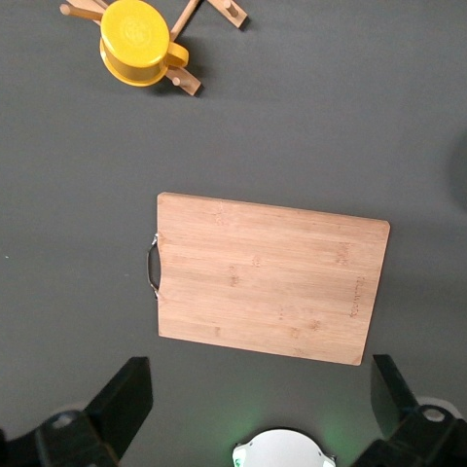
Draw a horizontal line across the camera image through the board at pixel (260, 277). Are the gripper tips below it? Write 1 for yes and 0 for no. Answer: 1
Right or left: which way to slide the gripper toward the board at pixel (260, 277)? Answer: Left
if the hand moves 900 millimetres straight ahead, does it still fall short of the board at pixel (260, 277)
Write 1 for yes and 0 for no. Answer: 0
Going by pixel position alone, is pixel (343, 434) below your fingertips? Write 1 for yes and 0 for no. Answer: 1
